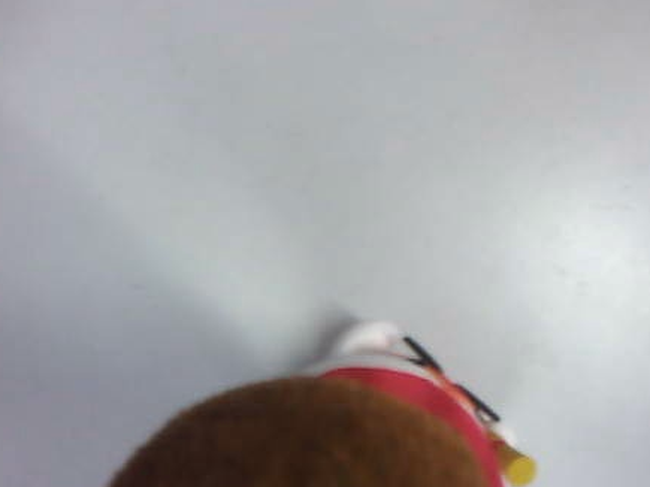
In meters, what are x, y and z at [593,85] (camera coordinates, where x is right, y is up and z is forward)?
(0.066, 0.039, 0.166)

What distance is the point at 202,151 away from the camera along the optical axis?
0.560ft

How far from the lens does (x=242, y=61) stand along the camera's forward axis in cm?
17.1

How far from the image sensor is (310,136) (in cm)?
16.9

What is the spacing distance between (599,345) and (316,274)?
72mm

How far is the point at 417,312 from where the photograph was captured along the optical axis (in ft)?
0.542

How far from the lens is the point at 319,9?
0.171 metres

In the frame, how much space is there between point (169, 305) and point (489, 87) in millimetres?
95

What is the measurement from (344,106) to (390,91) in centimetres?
1.2

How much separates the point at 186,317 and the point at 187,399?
2.0cm

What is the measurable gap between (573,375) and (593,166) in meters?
0.052

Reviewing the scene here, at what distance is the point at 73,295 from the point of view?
0.171 m

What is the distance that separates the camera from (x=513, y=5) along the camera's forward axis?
0.551 ft

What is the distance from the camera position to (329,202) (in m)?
0.168

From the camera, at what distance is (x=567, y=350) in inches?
6.39

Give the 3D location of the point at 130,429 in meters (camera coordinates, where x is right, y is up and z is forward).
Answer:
(-0.047, -0.046, 0.168)

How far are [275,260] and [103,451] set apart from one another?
0.206ft

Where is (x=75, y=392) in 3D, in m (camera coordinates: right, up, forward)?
(-0.061, -0.037, 0.169)
